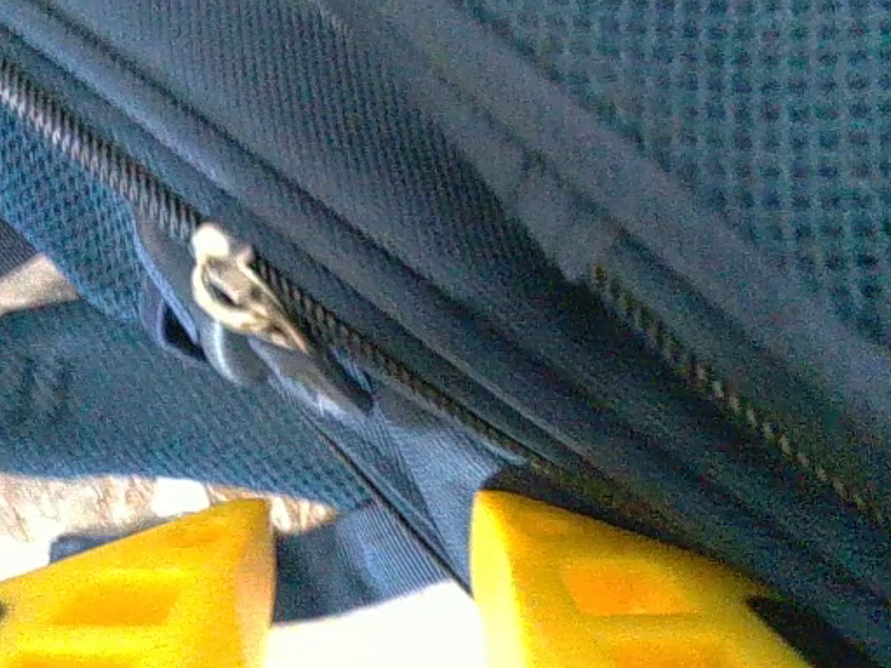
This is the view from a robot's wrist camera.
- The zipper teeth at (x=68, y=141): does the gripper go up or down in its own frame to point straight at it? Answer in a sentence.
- In the gripper frame, pointing straight at the zipper teeth at (x=68, y=141) requires the gripper to move up.
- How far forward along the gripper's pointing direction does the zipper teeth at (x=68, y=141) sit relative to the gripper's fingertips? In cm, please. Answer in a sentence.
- The remaining forward travel before the fingers are even with the zipper teeth at (x=68, y=141) is 1.3 cm.
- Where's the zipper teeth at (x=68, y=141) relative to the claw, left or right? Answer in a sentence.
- To grasp the zipper teeth at (x=68, y=141), the jaws have to slide left.
